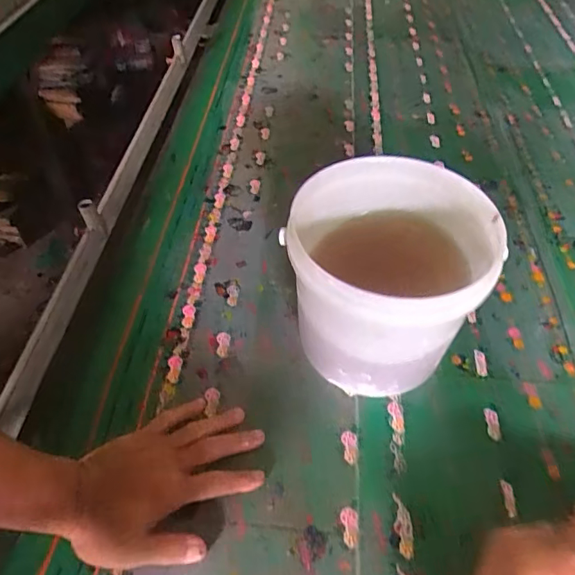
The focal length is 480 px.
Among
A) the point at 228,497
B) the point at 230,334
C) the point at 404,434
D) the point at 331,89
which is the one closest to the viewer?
the point at 228,497

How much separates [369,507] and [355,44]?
1.057m

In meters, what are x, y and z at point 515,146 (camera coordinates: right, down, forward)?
(0.416, -0.257, 0.885)

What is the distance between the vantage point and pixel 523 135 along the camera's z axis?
35.12 inches

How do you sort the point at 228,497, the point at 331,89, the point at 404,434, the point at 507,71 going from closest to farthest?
the point at 228,497 → the point at 404,434 → the point at 331,89 → the point at 507,71

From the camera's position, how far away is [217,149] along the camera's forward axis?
0.876 metres

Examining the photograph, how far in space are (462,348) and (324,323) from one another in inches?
8.40

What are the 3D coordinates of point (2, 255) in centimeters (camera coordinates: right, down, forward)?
(-114.2, -13.0, 194.2)

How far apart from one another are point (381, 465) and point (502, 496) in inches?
4.66

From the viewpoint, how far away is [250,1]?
1.394 m

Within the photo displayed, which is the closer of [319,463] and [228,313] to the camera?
[319,463]

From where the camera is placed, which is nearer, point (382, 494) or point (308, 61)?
point (382, 494)

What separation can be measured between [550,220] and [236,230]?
47.9 centimetres

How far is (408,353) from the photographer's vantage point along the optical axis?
0.463 metres

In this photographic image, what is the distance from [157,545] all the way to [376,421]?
246mm

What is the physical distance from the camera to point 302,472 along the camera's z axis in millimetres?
483

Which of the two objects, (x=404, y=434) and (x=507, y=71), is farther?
(x=507, y=71)

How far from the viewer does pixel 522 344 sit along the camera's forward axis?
0.591 meters

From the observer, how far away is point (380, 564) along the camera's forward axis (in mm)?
434

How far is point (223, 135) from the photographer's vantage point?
90.5 cm

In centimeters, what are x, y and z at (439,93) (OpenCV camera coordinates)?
(33.5, -42.8, 107.0)

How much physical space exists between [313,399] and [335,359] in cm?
6.7

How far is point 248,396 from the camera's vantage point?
21.13 inches
